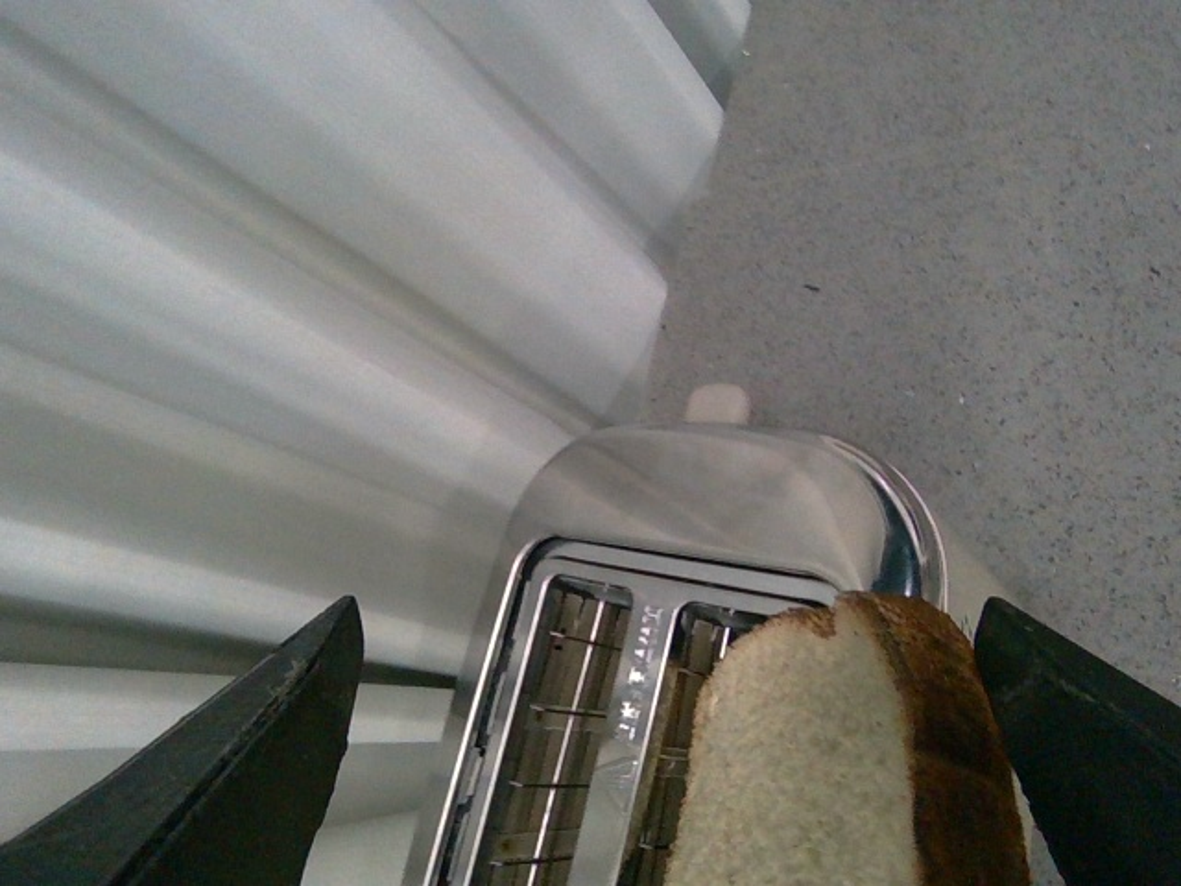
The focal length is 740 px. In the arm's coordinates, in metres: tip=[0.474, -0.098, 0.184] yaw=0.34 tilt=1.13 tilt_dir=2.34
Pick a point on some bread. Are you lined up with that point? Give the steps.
Bread: pixel (851, 766)
Going straight down, the gripper lands at: (772, 652)
Error right in the picture ~ 0.017 m
Error up in the picture ~ -0.019 m
Picture right, in the arm's axes = (cos(yaw), sin(yaw)) = (cos(0.34), sin(0.34)) = (0.943, 0.333)
Picture up, in the arm's axes = (-sin(yaw), cos(yaw)) = (-0.333, 0.943)
Move = error right * picture right + error up * picture up = 0.017 * (0.943, 0.333) + (-0.019) * (-0.333, 0.943) = (0.022, -0.012) m
New position = tip + move = (0.474, -0.098) + (0.022, -0.012) = (0.496, -0.110) m
Length of the move = sqrt(0.022**2 + (-0.012)**2) = 0.025 m
Lined up (within 0.02 m)? 0.025 >= 0.02, so no
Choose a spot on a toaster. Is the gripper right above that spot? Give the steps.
Toaster: pixel (657, 539)
Going straight down, the gripper lands at: (772, 652)
Error right in the picture ~ -0.069 m
Error up in the picture ~ 0.051 m
Picture right, in the arm's axes = (cos(yaw), sin(yaw)) = (cos(0.34), sin(0.34)) = (0.943, 0.333)
Picture up, in the arm's axes = (-sin(yaw), cos(yaw)) = (-0.333, 0.943)
Move = error right * picture right + error up * picture up = -0.069 * (0.943, 0.333) + 0.051 * (-0.333, 0.943) = (-0.082, 0.025) m
New position = tip + move = (0.474, -0.098) + (-0.082, 0.025) = (0.392, -0.073) m
Length of the move = sqrt((-0.082)**2 + 0.025**2) = 0.086 m
Lined up (within 0.02 m)? 0.086 >= 0.02, so no
